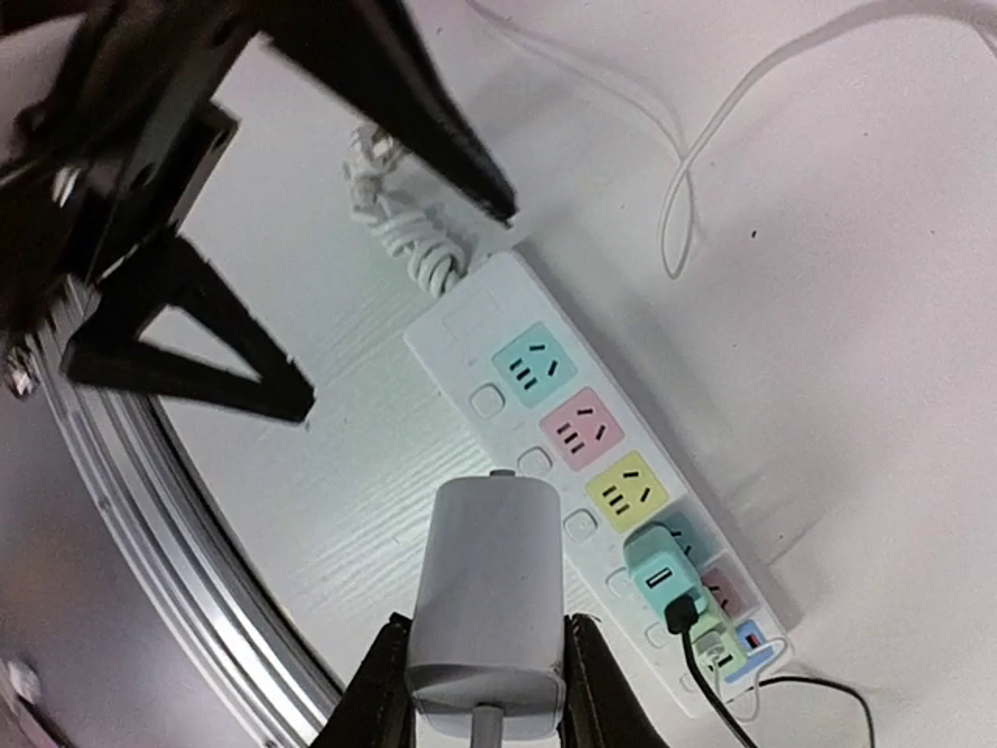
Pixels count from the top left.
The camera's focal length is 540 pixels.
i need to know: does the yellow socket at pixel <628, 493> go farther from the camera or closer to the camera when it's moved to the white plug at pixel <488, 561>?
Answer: closer
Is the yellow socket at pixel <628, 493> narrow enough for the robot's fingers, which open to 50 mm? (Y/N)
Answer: Y
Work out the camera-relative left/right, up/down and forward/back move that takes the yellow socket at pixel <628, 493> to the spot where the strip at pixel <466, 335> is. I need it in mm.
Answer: 86 mm left, 83 mm up, 13 mm forward
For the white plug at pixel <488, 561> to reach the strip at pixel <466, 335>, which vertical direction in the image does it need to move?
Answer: up
